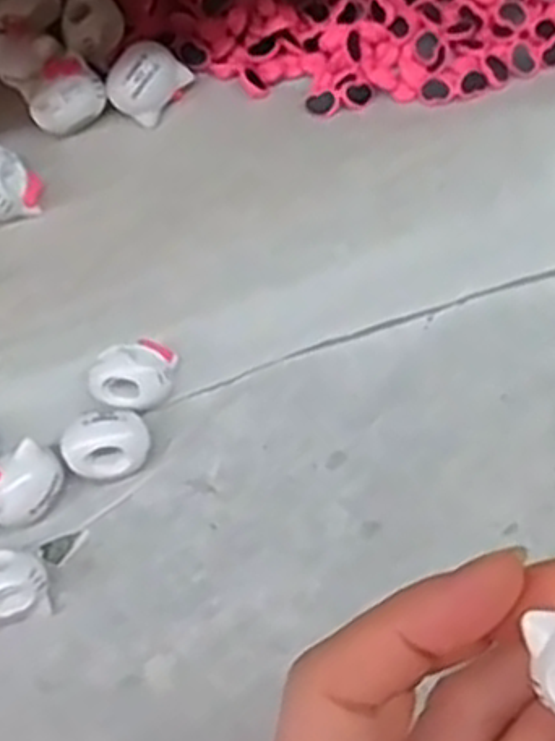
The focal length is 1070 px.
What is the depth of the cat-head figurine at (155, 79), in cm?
36.7
